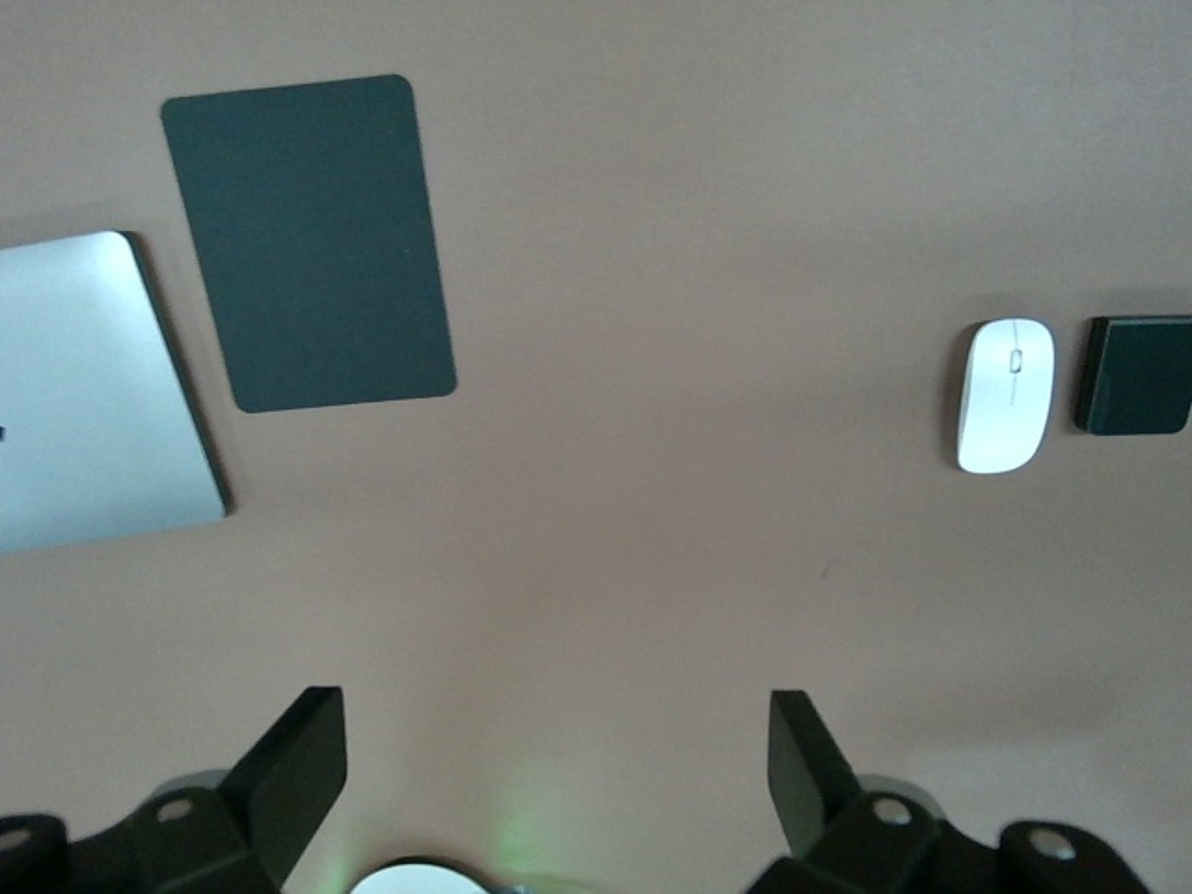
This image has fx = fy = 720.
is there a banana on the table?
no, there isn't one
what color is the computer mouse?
the computer mouse is white.
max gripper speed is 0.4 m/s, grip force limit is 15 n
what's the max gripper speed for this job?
0.4 m/s
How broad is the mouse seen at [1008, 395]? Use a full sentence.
The mouse seen at [1008, 395] has a width of 2.5 inches.
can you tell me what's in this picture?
a gripper's two dark fingers reach over a plain table with a closed silver laptop, a dark rectangular mat, a computer mouse and a small dark square object on it.
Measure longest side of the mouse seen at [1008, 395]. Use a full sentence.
At its longest, the mouse seen at [1008, 395] measures roughly 4.4 inches.
